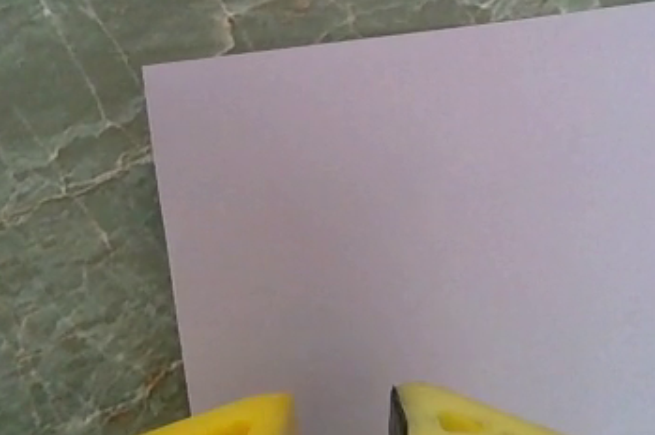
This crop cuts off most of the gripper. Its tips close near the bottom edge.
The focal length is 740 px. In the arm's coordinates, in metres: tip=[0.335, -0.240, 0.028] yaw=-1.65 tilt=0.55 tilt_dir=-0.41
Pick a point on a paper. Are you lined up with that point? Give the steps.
Paper: at (520, 216)
Spot straight below the gripper: (321, 394)
Offset right in the image ≈ 0.031 m
Offset up in the image ≈ 0.027 m
Image right, in the arm's axes = (cos(yaw), sin(yaw)) = (cos(-1.65), sin(-1.65)) = (-0.079, -0.997)
Image up, in the arm's axes = (-sin(yaw), cos(yaw)) = (0.997, -0.079)
Move = offset right × image right + offset up × image up = 0.031 × (-0.079, -0.997) + 0.027 × (0.997, -0.079) = (0.024, -0.033) m
Target = tip + move = (0.335, -0.240) + (0.024, -0.033) = (0.359, -0.273) m
Length of the move = √(0.024² + (-0.033)²) = 0.041 m
Lined up (within 0.02 m)? 0.041 ≥ 0.02, so no
